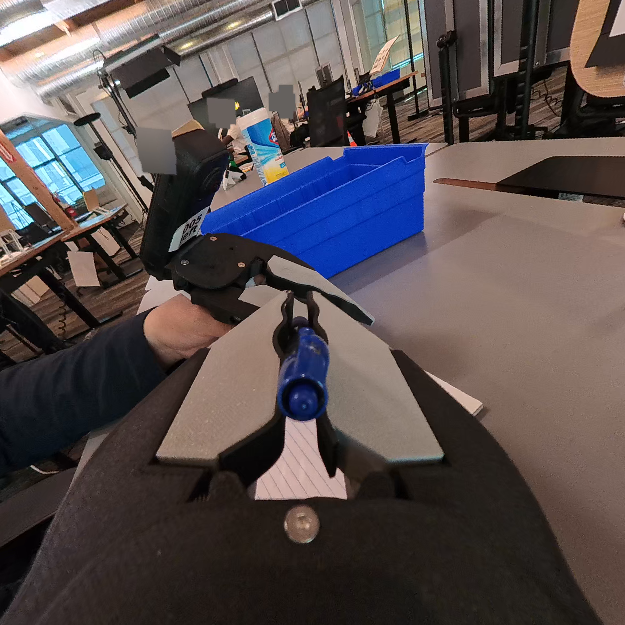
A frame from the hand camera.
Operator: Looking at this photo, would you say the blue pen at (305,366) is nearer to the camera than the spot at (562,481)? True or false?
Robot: true
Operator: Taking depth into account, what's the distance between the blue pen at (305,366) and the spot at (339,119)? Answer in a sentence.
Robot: The spot at (339,119) lies at a distance from the blue pen at (305,366) of about 98.3 in.
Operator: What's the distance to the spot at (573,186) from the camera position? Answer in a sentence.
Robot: The estimated depth of the spot at (573,186) from the camera is 14.4 in.
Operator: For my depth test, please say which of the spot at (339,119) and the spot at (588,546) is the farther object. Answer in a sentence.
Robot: Of the spot at (339,119) and the spot at (588,546), the more remote from the camera is the spot at (339,119).
